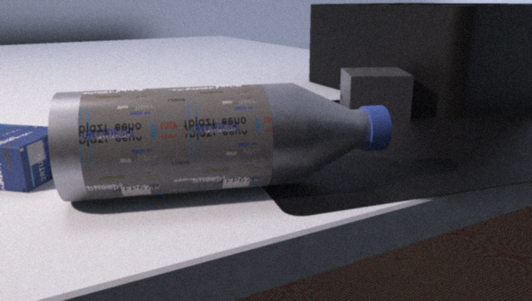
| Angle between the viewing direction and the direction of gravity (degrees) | 72 |
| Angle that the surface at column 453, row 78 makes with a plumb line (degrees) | 0 |
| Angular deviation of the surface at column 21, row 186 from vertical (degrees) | 0 |
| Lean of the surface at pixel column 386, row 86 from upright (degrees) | 0 |
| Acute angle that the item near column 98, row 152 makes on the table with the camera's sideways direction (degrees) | 11 |
